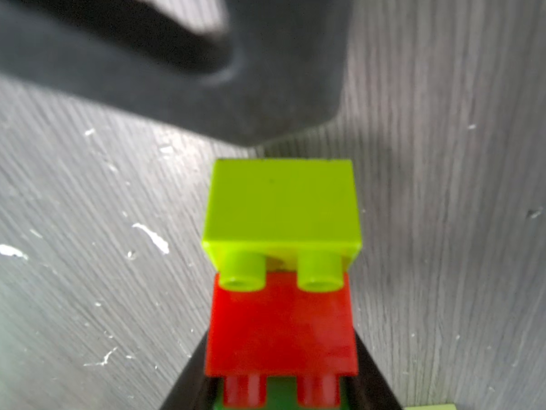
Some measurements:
Range to the red lego brick at (279,331)? Answer: 6.6 centimetres
What planar nudge makes the fingers point straight at the red lego brick at (279,331)? Answer: Left 0.3 centimetres, then up 2.7 centimetres
